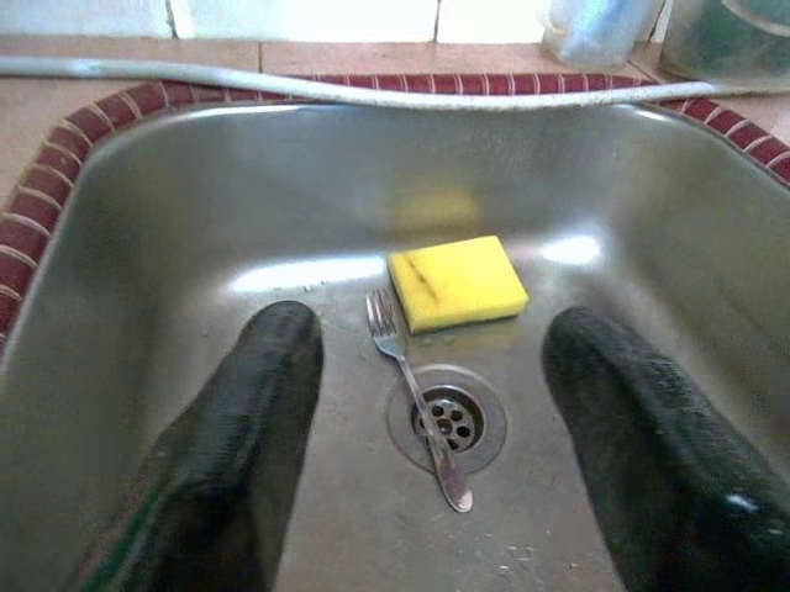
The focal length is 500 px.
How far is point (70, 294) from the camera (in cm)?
21.6
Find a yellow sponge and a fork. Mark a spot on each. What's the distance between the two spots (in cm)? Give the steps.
Yellow sponge: pixel (459, 283), depth ≈ 38.1 cm
Fork: pixel (390, 344), depth ≈ 36.7 cm
Gap across the image ≈ 7.0 cm
Depth gap = 38.1 - 36.7 = 1.4 cm
Distance = √(gap across the image² + depth gap²) = √(7.0² + 1.4²) = 7.1 cm
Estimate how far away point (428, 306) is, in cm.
36.7
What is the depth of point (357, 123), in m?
0.321
